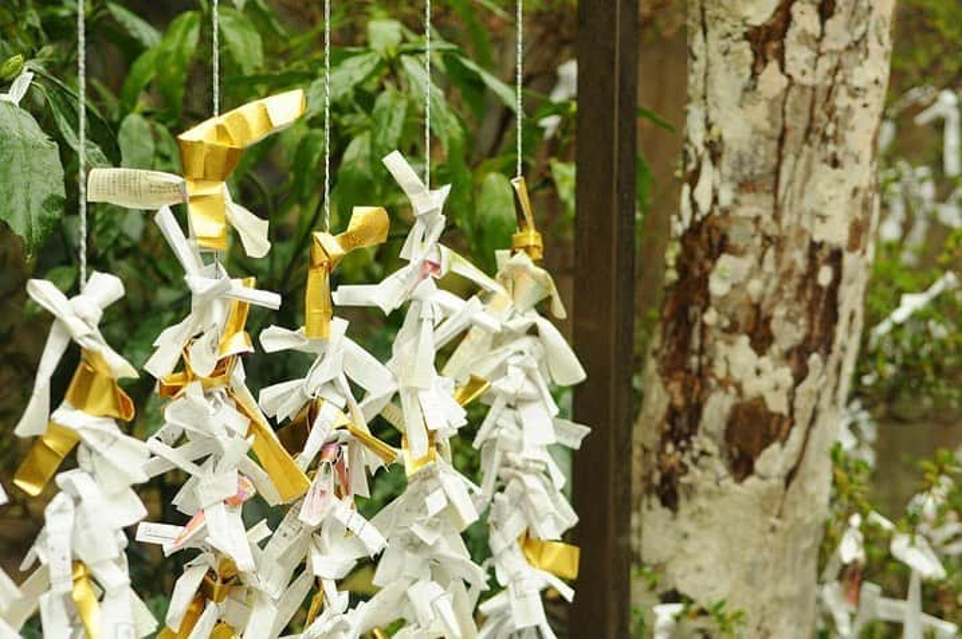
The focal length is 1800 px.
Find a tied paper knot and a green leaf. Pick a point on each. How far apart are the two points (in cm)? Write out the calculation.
Tied paper knot: at (205, 175), depth ≈ 85.2 cm
Green leaf: at (176, 58), depth ≈ 122.7 cm
Offset across the image ≈ 13.4 cm
Depth offset = 122.7 − 85.2 = 37.5 cm
Straight-line distance = √(offset across the image² + depth offset²) = √(13.4² + 37.5²) = 39.8 cm
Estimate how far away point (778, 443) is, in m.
1.27
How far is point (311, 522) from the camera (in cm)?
89.4
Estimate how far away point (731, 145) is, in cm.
124.1
